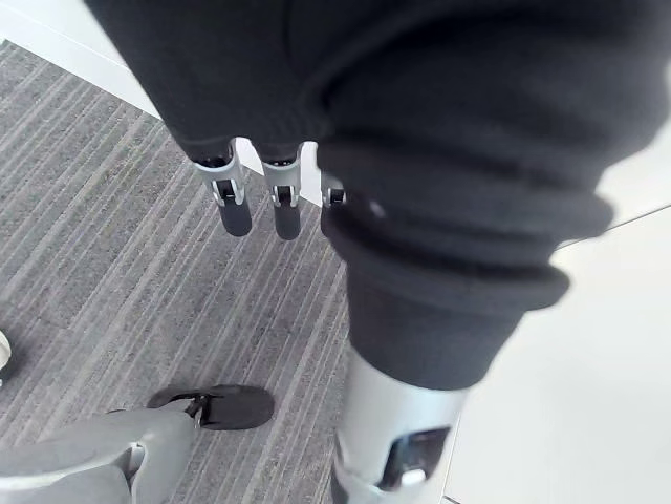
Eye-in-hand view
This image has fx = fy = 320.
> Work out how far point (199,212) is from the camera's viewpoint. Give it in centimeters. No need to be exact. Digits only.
58
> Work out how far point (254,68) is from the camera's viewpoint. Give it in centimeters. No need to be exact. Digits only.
6
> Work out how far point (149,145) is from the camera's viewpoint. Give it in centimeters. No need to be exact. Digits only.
58
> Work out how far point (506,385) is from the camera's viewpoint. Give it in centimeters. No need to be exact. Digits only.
44
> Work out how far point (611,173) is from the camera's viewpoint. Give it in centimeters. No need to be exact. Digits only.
29
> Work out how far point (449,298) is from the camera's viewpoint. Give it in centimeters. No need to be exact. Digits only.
6
